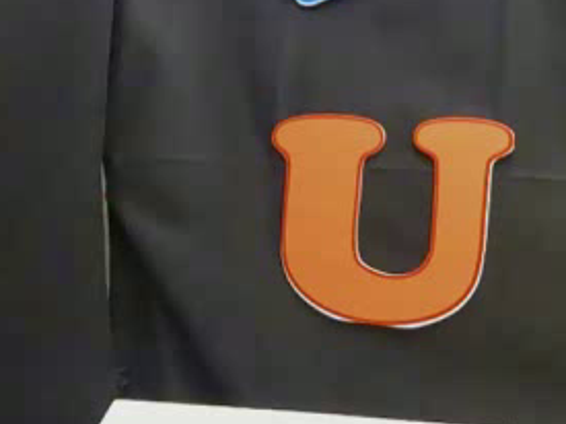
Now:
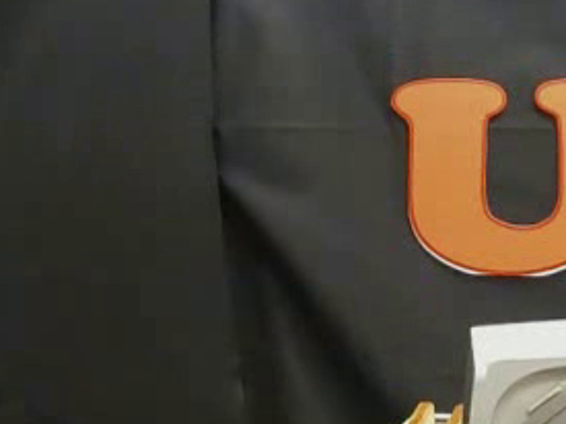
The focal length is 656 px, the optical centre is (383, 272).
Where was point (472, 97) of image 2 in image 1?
[350, 135]
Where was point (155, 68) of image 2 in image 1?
[47, 100]
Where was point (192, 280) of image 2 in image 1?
[73, 305]
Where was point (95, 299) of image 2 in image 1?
out of view
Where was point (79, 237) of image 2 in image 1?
out of view
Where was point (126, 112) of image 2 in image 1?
[13, 143]
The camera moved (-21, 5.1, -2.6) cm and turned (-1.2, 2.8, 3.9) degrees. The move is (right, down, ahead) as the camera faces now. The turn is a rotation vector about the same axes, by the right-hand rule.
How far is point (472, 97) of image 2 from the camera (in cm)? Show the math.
Same point in image 1: (350, 135)
Lens distortion: too large to triangulate
Depth by eye: about 83.5 cm
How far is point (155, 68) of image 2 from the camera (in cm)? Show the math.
Same point in image 1: (47, 100)
Lens distortion: too large to triangulate
Depth by eye: about 76.3 cm
